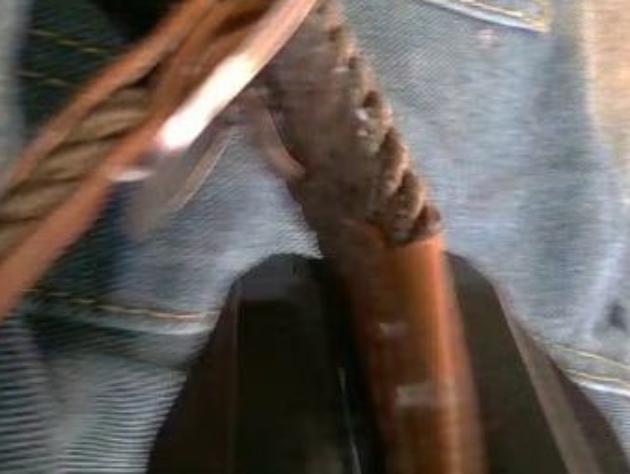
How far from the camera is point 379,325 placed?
67 millimetres

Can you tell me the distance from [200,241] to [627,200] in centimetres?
17.2

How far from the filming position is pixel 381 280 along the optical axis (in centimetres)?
6.9

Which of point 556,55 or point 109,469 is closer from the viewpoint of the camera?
point 109,469

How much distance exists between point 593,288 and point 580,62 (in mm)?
69

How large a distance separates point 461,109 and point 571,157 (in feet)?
0.19

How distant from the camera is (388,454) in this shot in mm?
64

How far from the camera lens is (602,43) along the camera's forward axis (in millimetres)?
239

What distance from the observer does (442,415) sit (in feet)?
0.20

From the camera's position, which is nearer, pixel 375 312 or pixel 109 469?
pixel 375 312

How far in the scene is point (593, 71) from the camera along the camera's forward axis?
235mm

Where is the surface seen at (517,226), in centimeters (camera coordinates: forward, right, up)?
(20.7, 5.6, 0.3)

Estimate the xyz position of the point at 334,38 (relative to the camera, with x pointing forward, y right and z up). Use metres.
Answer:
(0.071, 0.002, 0.019)

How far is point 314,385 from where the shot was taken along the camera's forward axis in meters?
0.07

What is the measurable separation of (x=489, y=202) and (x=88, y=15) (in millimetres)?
128

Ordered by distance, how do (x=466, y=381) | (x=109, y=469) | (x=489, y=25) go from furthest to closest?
(x=489, y=25), (x=109, y=469), (x=466, y=381)

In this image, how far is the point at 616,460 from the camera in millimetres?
63

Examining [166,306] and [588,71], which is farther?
[588,71]

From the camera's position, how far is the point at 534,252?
0.697 feet

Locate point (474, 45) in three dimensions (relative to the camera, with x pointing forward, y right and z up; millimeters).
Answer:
(189, 40, 49)

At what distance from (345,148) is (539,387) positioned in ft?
0.09

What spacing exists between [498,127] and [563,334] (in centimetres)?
6.4

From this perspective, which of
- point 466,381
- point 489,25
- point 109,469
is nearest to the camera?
point 466,381
